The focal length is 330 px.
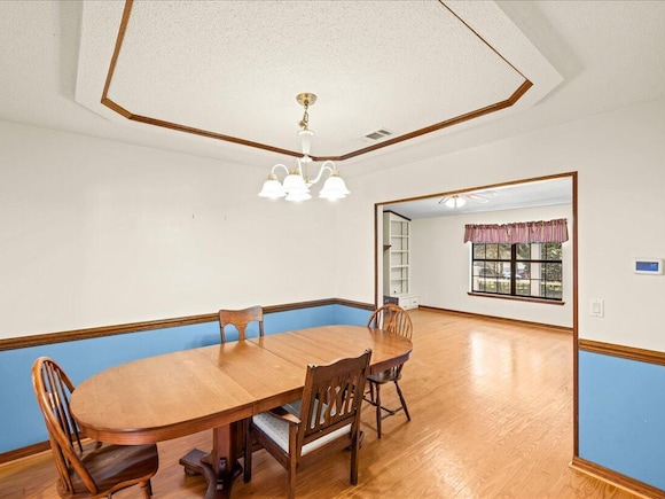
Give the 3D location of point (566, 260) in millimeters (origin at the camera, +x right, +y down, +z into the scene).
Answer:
(4333, 213, 6298)

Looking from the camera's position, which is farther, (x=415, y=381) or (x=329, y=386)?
(x=415, y=381)

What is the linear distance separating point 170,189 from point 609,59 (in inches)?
122

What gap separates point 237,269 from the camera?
339 centimetres

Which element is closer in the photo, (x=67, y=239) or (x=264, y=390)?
(x=264, y=390)

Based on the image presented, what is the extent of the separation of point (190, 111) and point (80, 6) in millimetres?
976

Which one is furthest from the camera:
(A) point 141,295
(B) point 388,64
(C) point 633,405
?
(A) point 141,295

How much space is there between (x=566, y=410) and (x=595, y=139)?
240 centimetres

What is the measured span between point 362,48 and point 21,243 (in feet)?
8.58

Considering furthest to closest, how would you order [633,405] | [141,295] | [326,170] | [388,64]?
[326,170] > [141,295] > [633,405] > [388,64]

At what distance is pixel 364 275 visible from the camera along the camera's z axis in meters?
3.98

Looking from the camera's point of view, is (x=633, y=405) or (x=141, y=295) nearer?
(x=633, y=405)

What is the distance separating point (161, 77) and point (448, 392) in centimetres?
364

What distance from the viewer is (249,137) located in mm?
2656

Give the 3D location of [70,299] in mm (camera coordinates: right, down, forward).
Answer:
(-2001, 385, 2462)

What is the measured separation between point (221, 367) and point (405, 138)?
2.17m

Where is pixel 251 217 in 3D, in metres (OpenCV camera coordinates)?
(-0.86, -0.34, 3.50)

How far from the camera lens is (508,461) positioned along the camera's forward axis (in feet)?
7.67

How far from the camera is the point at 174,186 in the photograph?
296 cm

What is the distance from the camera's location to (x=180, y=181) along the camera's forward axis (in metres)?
3.00

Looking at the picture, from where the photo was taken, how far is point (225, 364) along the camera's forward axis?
2.05 metres

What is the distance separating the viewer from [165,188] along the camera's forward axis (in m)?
2.91

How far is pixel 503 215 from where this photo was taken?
7029mm
